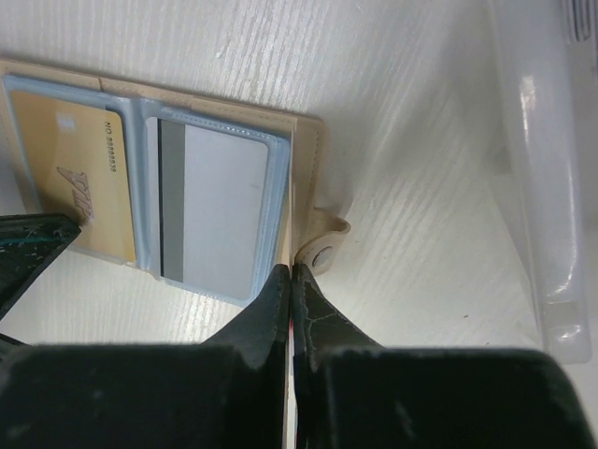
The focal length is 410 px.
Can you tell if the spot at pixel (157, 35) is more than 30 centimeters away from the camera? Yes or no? No.
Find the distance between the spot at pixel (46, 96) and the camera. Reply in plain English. It's roughly 17.6 centimeters from the lens.
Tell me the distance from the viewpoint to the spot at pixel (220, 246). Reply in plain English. Looks like 19.5 centimeters.
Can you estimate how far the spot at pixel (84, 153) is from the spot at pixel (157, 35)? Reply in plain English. They're about 6.7 centimeters apart.
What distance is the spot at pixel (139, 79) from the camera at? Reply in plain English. I'd estimate 17.3 centimeters.
